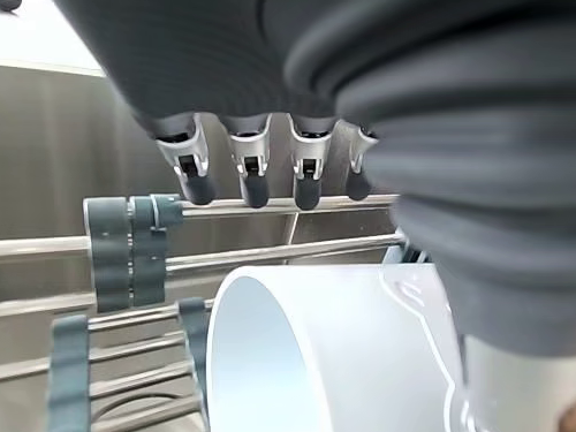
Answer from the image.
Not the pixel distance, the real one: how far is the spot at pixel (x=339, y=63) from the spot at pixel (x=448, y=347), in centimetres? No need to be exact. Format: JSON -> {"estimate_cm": 7}
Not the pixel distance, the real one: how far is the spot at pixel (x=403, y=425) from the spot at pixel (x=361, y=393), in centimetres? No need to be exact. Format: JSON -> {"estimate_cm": 1}
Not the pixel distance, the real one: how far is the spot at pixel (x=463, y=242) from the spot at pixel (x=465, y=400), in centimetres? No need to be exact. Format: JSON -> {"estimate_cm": 4}
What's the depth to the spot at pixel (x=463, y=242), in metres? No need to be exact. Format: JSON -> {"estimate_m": 0.06}
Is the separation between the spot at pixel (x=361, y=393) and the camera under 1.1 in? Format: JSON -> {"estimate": false}
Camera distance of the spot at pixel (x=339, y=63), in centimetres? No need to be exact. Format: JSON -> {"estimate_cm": 6}
